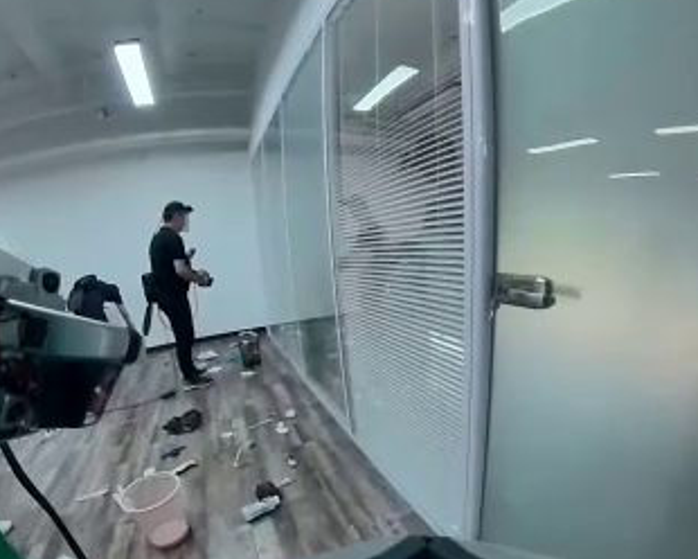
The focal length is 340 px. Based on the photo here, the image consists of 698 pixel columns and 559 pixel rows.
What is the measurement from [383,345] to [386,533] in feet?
2.518

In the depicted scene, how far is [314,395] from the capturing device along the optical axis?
2.664 metres

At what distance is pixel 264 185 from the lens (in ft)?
12.032

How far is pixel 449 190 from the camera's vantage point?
2.936 feet

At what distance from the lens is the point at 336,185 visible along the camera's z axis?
5.523 ft

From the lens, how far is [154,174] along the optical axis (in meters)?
4.416

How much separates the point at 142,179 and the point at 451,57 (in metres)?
4.629

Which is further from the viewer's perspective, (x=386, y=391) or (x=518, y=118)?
(x=386, y=391)

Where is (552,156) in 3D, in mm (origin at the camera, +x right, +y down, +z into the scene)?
(395, -270, 619)

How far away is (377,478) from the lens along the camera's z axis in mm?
1484

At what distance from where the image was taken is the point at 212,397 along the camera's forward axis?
282.8 centimetres

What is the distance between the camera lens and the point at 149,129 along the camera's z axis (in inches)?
164.98

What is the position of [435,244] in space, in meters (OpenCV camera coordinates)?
(0.243, -0.105, 0.971)

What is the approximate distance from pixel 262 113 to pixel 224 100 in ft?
4.254

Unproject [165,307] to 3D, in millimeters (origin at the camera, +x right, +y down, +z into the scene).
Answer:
(-1579, 186, 2907)

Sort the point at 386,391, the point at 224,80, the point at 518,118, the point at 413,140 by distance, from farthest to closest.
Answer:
the point at 224,80 > the point at 386,391 > the point at 413,140 > the point at 518,118

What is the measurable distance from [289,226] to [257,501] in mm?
1954

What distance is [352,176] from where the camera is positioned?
4.954 ft

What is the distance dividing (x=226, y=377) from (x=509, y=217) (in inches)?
126.03

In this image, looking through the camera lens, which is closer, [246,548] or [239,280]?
[246,548]

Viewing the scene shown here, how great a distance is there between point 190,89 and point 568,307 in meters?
5.031

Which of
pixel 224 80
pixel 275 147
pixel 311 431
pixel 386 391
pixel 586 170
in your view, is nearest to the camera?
pixel 586 170

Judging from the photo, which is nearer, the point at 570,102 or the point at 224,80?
the point at 570,102
